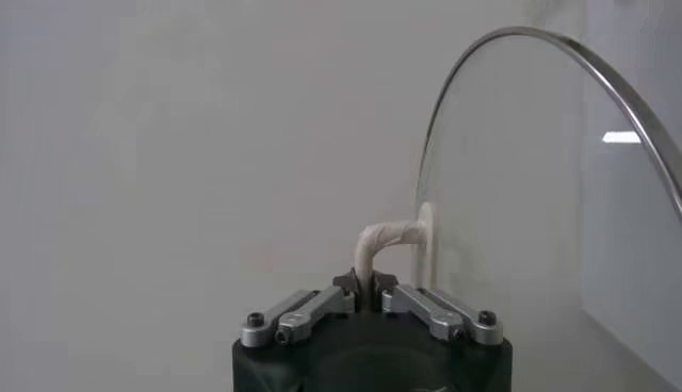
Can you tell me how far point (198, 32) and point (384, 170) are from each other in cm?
34.2

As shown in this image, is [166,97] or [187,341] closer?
[166,97]

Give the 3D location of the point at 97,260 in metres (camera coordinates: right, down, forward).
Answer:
(-0.396, 0.101, 0.560)

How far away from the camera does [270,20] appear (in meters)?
0.507

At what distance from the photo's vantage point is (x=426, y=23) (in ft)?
1.636

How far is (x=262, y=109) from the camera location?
1.738 ft

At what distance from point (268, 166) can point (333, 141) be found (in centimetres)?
10.9

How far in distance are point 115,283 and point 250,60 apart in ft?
1.370

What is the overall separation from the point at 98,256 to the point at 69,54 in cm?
31.0

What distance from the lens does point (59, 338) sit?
582 millimetres

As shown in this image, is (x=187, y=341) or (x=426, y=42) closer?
(x=426, y=42)

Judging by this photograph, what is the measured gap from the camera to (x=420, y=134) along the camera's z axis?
20.73 inches

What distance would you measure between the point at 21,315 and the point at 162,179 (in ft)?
1.137

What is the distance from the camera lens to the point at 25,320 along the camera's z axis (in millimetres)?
584

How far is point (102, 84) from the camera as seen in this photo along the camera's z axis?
52.4cm

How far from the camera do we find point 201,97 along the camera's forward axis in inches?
20.80

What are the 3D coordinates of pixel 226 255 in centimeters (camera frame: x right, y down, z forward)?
(-19.2, 9.5, 57.7)

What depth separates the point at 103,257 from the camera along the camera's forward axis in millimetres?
559

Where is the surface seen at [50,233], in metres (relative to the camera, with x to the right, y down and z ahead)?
(-0.477, 0.059, 0.566)

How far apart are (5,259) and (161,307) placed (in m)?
0.266
